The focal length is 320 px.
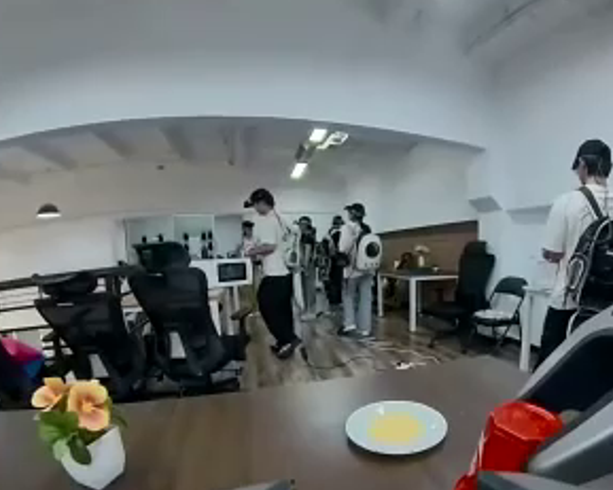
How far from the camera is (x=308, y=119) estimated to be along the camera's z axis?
2.669 meters

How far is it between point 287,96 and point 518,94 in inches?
83.09

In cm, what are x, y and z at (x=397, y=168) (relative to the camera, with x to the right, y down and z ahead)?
(136.8, -122.2, 488.5)

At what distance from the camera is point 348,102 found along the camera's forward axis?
2.711 metres

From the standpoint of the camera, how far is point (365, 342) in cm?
333.9

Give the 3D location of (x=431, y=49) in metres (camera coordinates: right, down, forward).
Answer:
(1.109, -1.961, 2.851)

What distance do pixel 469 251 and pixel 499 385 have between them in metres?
2.934

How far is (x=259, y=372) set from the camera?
2.664 meters

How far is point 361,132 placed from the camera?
115.72 inches

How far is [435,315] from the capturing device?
11.039ft

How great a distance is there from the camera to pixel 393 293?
15.493 feet

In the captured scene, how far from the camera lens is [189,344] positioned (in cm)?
178.7

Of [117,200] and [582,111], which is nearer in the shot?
[582,111]

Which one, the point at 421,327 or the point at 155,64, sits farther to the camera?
the point at 421,327

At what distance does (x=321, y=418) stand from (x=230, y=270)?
96.65 inches

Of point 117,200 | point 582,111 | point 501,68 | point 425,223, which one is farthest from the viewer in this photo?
point 117,200

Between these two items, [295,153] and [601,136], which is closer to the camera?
[601,136]

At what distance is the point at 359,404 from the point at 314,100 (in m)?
2.621

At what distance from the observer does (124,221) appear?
4978 mm

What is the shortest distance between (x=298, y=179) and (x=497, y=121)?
128.62 inches

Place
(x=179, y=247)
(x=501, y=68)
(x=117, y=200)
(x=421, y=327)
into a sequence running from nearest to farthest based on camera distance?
(x=179, y=247) → (x=501, y=68) → (x=421, y=327) → (x=117, y=200)

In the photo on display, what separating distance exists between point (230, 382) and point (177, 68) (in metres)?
2.462

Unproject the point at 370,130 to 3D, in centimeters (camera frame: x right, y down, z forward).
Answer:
(53.7, -104.3, 285.4)
